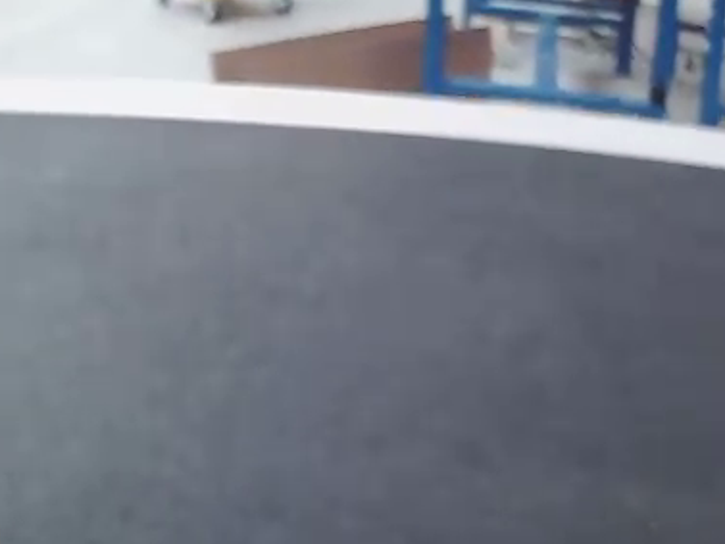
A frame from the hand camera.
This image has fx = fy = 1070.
Looking at this photo, what's the depth of pixel 400,74? Measure in meters. Just the number.
3.492
So how far away from us is pixel 589,418 in this picture? Measure in meters. Just the number.
0.544
what is distance of pixel 406,477 to the camera
Measure in meters. Just the number.
0.492
Which is at a greater distance from the camera, pixel 243,233 or pixel 324,133?
pixel 324,133
